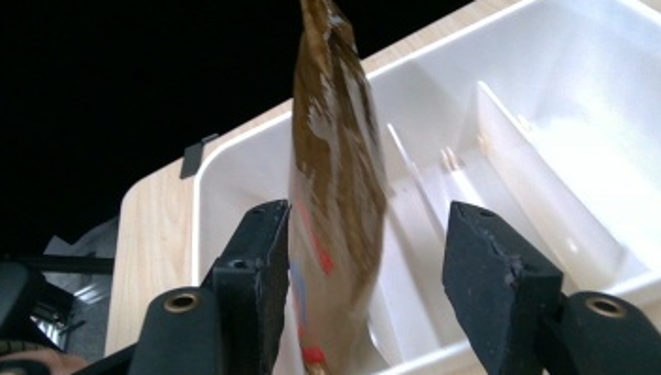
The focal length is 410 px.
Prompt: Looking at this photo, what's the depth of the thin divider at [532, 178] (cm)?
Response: 22.0 cm

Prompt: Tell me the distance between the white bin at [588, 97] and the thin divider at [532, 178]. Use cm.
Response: 7.1 cm

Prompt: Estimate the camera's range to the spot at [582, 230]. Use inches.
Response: 7.5 in

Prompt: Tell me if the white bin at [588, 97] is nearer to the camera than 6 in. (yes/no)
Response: no

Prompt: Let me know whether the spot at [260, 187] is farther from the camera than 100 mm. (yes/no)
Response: yes

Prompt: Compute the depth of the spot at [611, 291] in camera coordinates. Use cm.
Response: 15.6 cm

